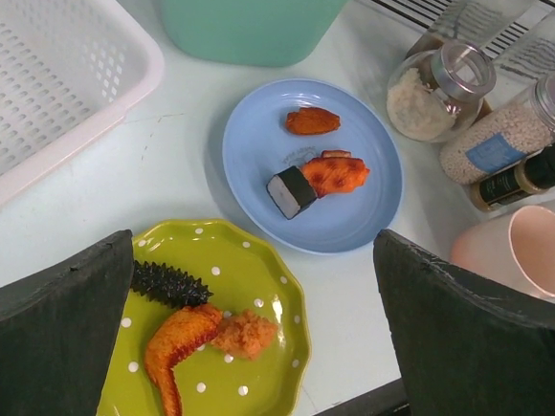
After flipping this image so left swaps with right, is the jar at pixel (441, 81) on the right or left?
Left.
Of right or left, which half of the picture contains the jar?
Right.
